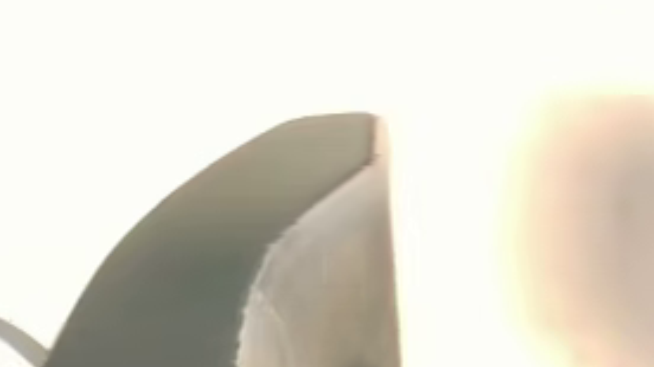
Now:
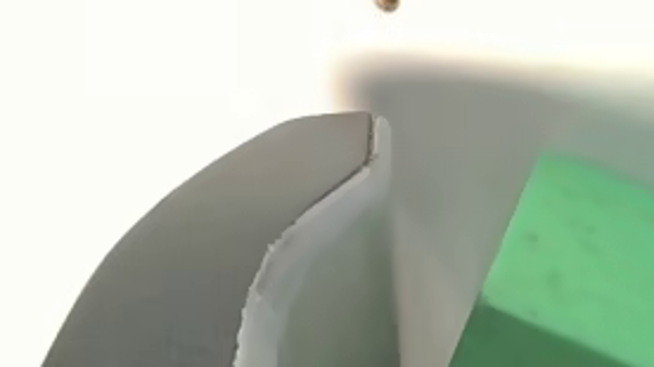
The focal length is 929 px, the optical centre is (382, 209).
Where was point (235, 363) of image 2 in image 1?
moved
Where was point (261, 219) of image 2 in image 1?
moved
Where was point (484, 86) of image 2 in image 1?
out of view
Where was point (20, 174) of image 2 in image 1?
out of view
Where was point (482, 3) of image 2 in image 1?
out of view
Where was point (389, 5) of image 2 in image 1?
out of view
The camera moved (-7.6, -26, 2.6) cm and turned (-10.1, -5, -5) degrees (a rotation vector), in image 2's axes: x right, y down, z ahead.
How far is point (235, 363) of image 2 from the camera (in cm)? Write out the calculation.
Match in image 1: it moved, so can't triangulate
Depth by eye ≈ 7.8 cm
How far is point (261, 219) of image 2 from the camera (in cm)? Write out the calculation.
Match in image 1: it moved, so can't triangulate
Depth by eye ≈ 9.3 cm
